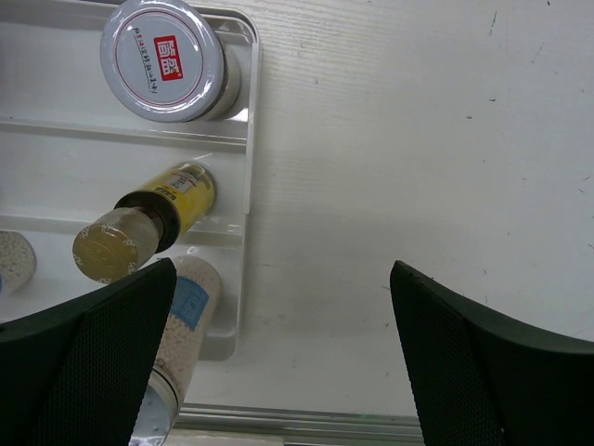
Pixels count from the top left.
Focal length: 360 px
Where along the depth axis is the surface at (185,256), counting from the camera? I'd estimate 31.5 cm.
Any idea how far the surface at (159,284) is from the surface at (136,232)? I get 4.1 cm.
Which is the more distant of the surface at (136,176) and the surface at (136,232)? I'd go with the surface at (136,176).
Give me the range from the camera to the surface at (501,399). Around 6.9 cm.
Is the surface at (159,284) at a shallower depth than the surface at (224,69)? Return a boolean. True
